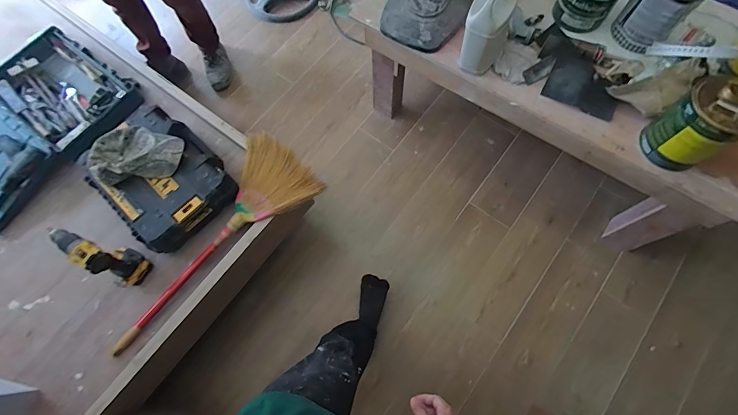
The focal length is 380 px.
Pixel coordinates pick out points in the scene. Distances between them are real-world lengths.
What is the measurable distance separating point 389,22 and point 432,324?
3.506ft

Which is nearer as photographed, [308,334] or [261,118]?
[308,334]

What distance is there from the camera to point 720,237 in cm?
152.2

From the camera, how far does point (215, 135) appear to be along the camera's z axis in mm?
1305

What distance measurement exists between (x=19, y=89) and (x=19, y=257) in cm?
54.5

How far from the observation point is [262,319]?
1.445 metres

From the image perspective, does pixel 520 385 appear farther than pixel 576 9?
Yes

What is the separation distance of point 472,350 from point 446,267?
31.5cm

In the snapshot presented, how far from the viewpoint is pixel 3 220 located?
113.6 cm

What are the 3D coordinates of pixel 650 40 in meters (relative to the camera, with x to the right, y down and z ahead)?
(0.800, -0.475, 1.074)

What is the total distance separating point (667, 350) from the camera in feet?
4.430

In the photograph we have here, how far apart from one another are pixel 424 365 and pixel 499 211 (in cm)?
67.6

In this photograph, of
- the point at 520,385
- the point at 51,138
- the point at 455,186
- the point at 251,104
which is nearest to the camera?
the point at 51,138

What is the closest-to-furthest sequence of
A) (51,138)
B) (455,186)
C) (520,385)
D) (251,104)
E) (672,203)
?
1. (672,203)
2. (51,138)
3. (520,385)
4. (455,186)
5. (251,104)

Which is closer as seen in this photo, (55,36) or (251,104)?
(55,36)

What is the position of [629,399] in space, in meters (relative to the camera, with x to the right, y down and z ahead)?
(0.917, 0.675, 1.329)

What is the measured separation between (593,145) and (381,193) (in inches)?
31.50

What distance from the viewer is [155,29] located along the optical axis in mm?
1503

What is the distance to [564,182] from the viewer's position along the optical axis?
1.589 m

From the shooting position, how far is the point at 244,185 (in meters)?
1.204

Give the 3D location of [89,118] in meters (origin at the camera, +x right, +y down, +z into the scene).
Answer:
(-0.906, -0.287, 1.223)

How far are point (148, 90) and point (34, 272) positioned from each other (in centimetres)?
67.4

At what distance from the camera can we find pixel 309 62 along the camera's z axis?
71.24 inches
